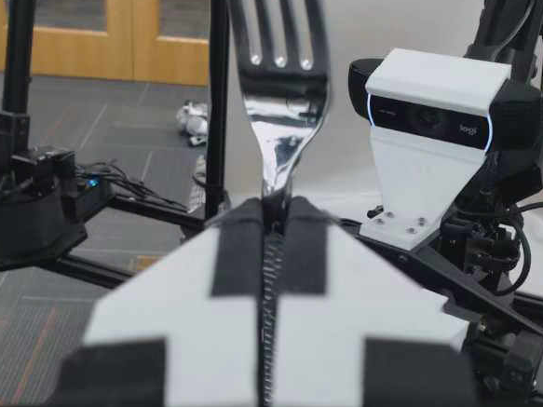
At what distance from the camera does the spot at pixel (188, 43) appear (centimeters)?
Its depth is about 374.1 cm.
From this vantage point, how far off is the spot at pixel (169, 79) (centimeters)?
Maybe 383.8 cm.
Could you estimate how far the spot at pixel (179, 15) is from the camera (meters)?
Depth: 4.170 m.
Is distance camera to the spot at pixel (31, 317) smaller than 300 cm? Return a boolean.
true
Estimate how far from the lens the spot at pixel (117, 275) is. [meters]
0.697 m, roughly.
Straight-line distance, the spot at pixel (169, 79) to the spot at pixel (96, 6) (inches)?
It comes to 38.4 in.
